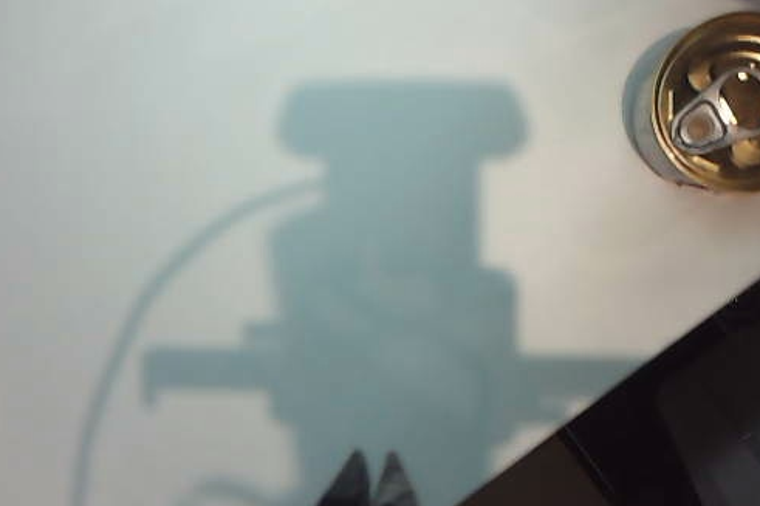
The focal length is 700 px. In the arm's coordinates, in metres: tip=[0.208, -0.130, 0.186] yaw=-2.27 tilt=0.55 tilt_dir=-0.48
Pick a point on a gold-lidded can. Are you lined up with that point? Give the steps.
Gold-lidded can: pixel (736, 110)
Spot straight below the gripper: (474, 317)
Gap right in the image ≈ 0.081 m
Gap up in the image ≈ 0.070 m
Image right, in the arm's axes = (cos(yaw), sin(yaw)) = (cos(-2.27), sin(-2.27)) = (-0.644, -0.765)
Image up, in the arm's axes = (-sin(yaw), cos(yaw)) = (0.765, -0.644)
Move = gap right × image right + gap up × image up = 0.081 × (-0.644, -0.765) + 0.070 × (0.765, -0.644) = (0.001, -0.107) m
Target = tip + move = (0.208, -0.130) + (0.001, -0.107) = (0.209, -0.237) m
Distance to move = √(0.001² + (-0.107)²) = 0.107 m
Lined up (within 0.02 m)? 0.107 ≥ 0.02, so no
